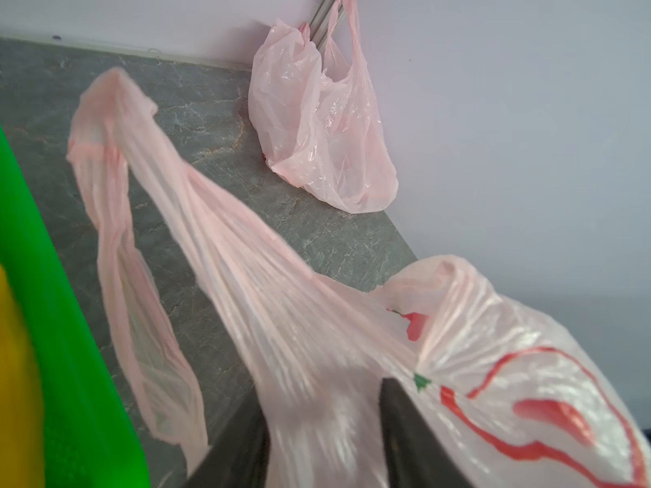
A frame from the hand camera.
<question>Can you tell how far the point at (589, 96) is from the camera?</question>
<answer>Close to 43 centimeters.</answer>
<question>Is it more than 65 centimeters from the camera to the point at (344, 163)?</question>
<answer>no</answer>
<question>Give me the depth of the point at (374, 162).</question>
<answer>Close to 55 centimeters.</answer>
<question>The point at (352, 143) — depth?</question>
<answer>Roughly 51 centimeters.</answer>
